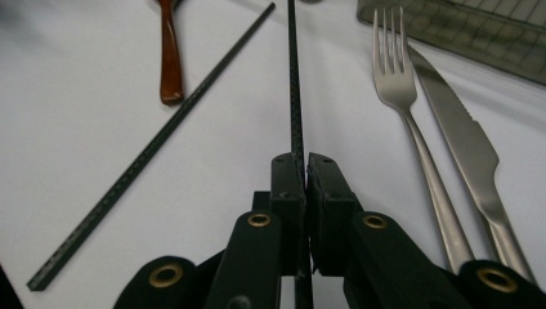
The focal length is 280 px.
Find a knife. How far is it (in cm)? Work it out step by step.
Location: (470, 147)
Opposite edges: (460, 170), (496, 154)
Size in the image = sqrt((496 - 460)**2 + (170 - 154)**2) = 39 px
True size ~ 2.0 cm
Distance from the camera = focal length * true size / size in the image = 280 * 2.0 / 39 = 14.4 cm
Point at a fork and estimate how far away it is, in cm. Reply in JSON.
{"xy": [393, 72], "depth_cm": 17.7}
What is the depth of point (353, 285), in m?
0.07
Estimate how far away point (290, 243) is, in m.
0.08
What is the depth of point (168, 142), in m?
0.17
